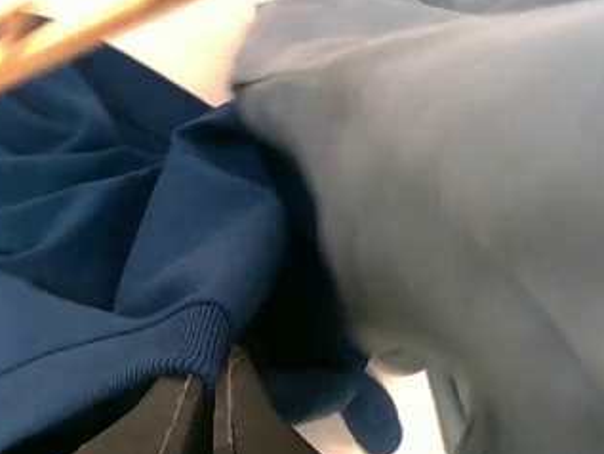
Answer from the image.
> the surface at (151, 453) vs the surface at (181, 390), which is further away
The surface at (181, 390)
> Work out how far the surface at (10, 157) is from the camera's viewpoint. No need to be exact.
~11 inches
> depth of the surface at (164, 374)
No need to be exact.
~5 inches
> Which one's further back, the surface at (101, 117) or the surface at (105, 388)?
The surface at (101, 117)
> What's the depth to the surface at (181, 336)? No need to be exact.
~5 inches
